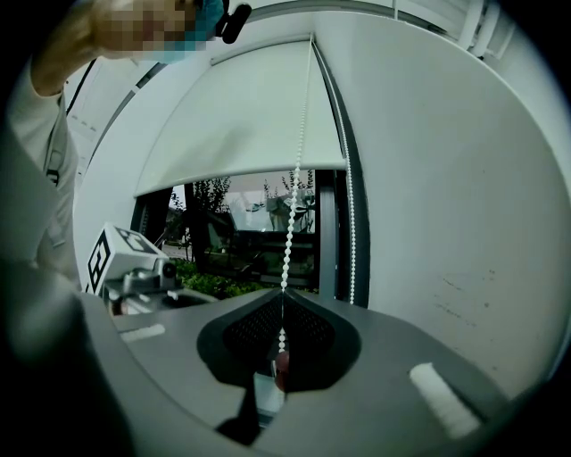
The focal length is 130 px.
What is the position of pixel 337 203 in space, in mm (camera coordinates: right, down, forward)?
(104, -45, 269)

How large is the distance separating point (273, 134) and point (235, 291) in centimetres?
73.6

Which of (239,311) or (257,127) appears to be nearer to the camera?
(239,311)

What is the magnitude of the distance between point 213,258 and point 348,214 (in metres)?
0.647

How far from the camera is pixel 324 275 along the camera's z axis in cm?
24.5

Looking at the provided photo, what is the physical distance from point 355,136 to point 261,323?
344 millimetres

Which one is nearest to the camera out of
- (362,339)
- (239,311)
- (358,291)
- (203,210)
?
(362,339)

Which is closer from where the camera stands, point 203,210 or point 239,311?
point 239,311

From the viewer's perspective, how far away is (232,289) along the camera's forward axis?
67.4 centimetres

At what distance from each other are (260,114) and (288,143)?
0.126 m

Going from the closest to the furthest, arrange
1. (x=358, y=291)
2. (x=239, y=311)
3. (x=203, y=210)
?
1. (x=239, y=311)
2. (x=358, y=291)
3. (x=203, y=210)

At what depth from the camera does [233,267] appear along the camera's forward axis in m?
0.617

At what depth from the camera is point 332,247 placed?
25.0cm

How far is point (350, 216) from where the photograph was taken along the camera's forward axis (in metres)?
0.228

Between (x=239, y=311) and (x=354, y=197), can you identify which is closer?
(x=239, y=311)

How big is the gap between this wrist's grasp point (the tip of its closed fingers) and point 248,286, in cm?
66.2

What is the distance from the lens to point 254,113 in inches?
10.76

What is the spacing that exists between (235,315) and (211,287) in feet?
2.691

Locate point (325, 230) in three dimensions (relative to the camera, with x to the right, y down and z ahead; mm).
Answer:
(74, 10, 260)

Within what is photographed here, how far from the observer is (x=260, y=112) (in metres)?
0.270

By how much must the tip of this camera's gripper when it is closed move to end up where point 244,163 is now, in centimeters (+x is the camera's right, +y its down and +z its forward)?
(-7.8, -17.7, 14.3)

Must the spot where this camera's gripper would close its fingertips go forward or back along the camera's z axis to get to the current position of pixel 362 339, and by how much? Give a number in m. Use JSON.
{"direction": "back", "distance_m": 0.068}

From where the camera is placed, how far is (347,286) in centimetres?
22.2

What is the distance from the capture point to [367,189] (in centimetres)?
21.3

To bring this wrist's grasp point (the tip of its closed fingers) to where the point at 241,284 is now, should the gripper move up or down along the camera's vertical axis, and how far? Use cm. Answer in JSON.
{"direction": "down", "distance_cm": 27.0}

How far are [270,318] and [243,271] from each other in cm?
58.0

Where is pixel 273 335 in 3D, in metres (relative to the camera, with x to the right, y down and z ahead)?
(-0.011, 0.085, 0.088)
